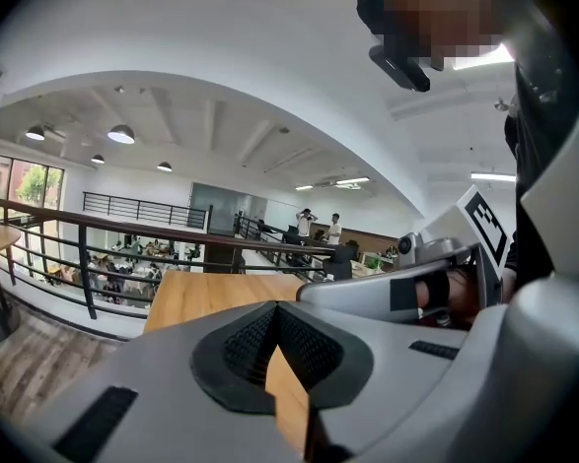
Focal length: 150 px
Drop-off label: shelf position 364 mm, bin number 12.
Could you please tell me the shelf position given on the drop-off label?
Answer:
The shelf position on the label is 364 mm.
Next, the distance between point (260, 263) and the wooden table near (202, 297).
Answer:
Approximately 3.0 m
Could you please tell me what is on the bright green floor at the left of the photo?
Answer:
The floor there is greyish-brown, not green.
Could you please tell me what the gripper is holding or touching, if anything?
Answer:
The gripper does not appear to be holding anything between its fingers.
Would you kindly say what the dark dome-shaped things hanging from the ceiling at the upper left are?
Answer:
Hanging ceiling lamps
